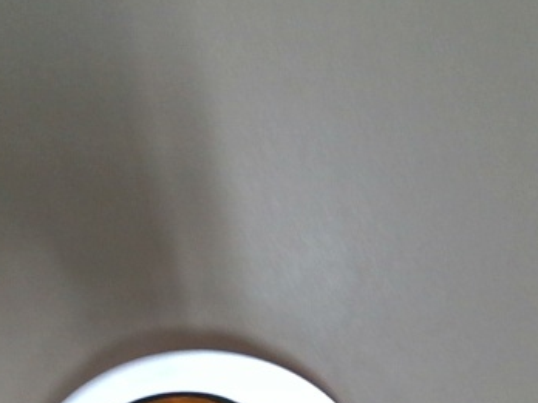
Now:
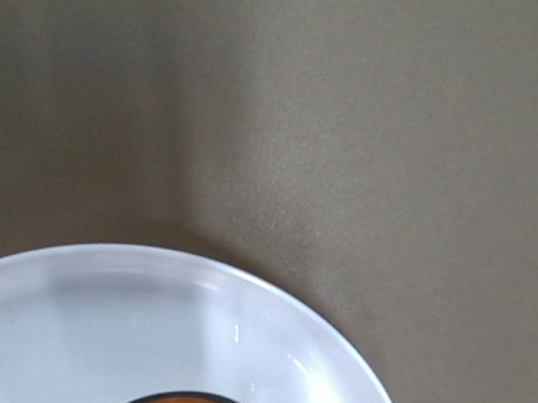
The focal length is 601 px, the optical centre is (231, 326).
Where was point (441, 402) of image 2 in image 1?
out of view
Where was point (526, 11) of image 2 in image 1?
[399, 184]
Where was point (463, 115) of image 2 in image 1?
[372, 246]
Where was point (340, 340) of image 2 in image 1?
[314, 388]
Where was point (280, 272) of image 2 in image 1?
[277, 349]
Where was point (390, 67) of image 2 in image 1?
[324, 227]
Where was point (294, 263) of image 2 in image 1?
[284, 343]
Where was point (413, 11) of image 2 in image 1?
[332, 195]
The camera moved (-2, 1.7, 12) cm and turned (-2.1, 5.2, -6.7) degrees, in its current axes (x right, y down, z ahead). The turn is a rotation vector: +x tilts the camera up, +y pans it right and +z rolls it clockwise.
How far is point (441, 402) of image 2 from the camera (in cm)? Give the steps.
In image 1: out of view, so can't triangulate
Estimated depth ≈ 19.4 cm
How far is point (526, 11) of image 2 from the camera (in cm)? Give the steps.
In image 1: (399, 184)
Lens distortion: small
Corrected for the turn = (399, 184) rotated by (2.1, -5.2, 6.7) degrees = (359, 181)
Disparity in y = 181 - 11 = 170 px
Pixels from centre = 181 - 326 = -145 px
Depth = (focal length × move down - pixels from centre × move ahead) / disparity = (601 × 1.7 - (-145) × 12) / 170 = (1021.7 - (-1740)) / 170 = 2761.7 / 170 = 16.2 cm
